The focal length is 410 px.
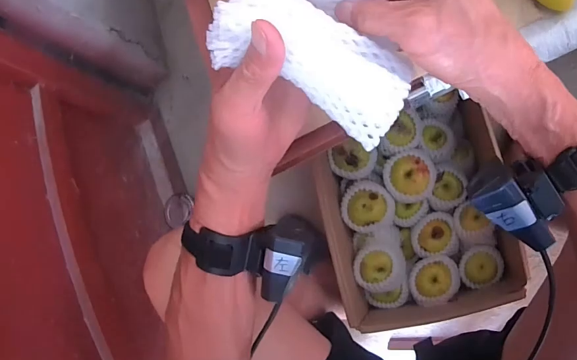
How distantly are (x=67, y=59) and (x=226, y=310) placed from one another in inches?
26.06

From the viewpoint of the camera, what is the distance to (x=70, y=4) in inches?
25.81

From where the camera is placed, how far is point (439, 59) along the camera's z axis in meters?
0.205

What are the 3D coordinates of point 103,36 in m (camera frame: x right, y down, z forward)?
(-0.387, -0.284, 0.730)

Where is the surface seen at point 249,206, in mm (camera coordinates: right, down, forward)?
(-30, 21, 310)

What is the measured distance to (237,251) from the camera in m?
0.310

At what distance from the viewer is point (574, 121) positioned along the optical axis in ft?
0.615

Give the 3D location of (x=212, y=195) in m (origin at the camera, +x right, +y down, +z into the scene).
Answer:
(-0.056, 0.011, 0.296)

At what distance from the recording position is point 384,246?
0.616 m

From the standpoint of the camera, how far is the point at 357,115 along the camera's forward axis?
8.91 inches

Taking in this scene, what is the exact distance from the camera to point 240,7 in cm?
20.8

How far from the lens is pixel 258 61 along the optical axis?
0.693 feet

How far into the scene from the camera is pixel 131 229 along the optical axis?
72.1 cm
